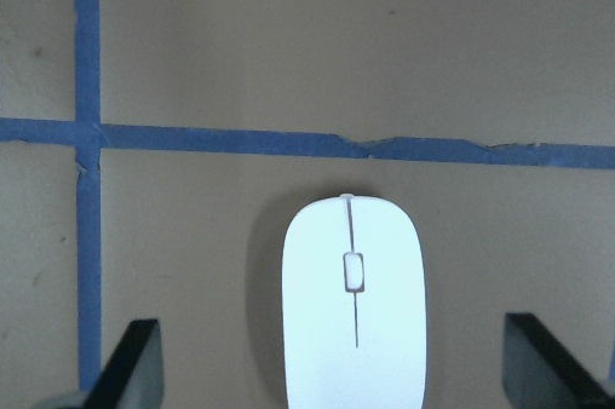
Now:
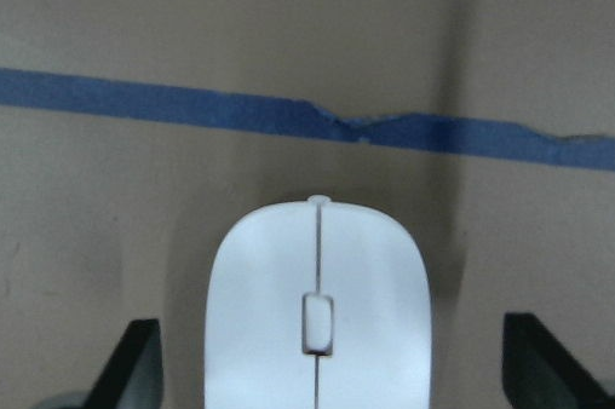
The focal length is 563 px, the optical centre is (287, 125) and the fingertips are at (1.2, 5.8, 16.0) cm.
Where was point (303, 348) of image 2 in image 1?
[345, 288]
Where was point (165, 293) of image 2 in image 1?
[246, 268]
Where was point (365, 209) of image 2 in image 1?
[377, 199]
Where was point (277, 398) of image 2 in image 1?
[330, 323]
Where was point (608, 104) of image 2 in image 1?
[516, 124]
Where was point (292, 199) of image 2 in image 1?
[329, 196]
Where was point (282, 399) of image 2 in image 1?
[334, 324]
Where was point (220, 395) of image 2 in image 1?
[294, 325]
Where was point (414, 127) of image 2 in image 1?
[401, 146]
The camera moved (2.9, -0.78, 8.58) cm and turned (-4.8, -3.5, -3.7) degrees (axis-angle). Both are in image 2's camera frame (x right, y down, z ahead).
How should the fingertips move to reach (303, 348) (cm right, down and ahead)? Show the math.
Same point in image 1: (345, 288)
Lens distortion: small
Without the rotation = (345, 288) rotated by (4.8, 3.5, 3.7) degrees = (369, 243)
Shift in y = 243 - 348 = -105 px
Pixels from centre = 243 - 125 = 118 px
Depth = (focal length * move down - pixels from centre * move ahead) / shift = (563 * (-0.78) - 118 * 8.58) / (-105) = (-439.14 - 1012.44) / (-105) = -1451.58 / (-105) = 13.8 cm
Right of the camera = (x - centre x) * depth / focal length = (303 - 287) * 13.8 / 563 = 0.4 cm
Down from the camera = (y - centre y) * depth / focal length = (348 - 125) * 13.8 / 563 = 5.5 cm
Offset = (right, down, depth) - fingertips = (0.4, 5.5, 13.8) - (1.2, 5.8, 16.0) = (-0.8, -0.3, -2.2) cm
Would closing now pinch that exact spot? yes
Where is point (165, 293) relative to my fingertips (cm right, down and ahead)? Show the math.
Same point in image 1: (246, 268)
Lens distortion: small
Without the rotation = (246, 268) rotated by (4.8, 3.5, 3.7) degrees = (273, 217)
Shift in x = 273 - 165 = 108 px
Pixels from centre = 273 - 287 = -14 px
Depth = (focal length * move right - pixels from centre * move ahead) / shift = (563 * 2.9 - (-14) * 8.58) / 108 = (1632.7 - (-120.12)) / 108 = 1752.82 / 108 = 16.2 cm
Right of the camera = (x - centre x) * depth / focal length = (165 - 287) * 16.2 / 563 = -3.5 cm
Down from the camera = (y - centre y) * depth / focal length = (293 - 125) * 16.2 / 563 = 4.8 cm
Offset = (right, down, depth) - fingertips = (-3.5, 4.8, 16.2) - (1.2, 5.8, 16.0) = (-4.7, -1.0, 0.2) cm
Would closing now pinch that exact spot? maybe
